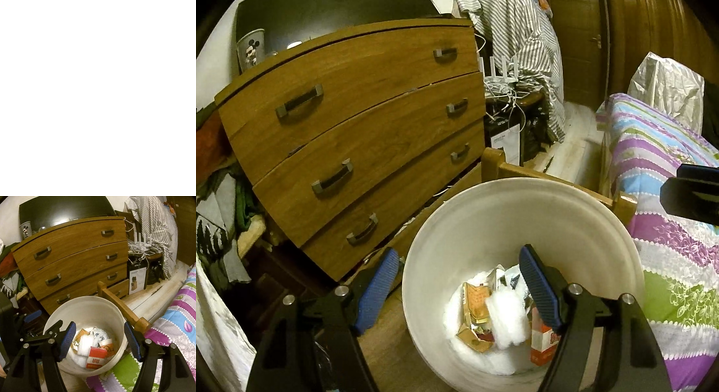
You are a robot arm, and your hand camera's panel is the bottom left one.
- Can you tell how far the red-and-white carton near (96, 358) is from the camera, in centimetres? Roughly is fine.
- approx. 26 centimetres
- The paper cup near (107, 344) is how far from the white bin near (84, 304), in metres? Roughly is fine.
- approx. 0.17 metres
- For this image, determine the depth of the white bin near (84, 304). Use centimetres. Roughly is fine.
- approx. 34 centimetres
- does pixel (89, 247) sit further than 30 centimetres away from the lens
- yes
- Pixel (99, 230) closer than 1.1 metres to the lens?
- yes
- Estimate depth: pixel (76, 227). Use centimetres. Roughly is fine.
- approx. 43 centimetres
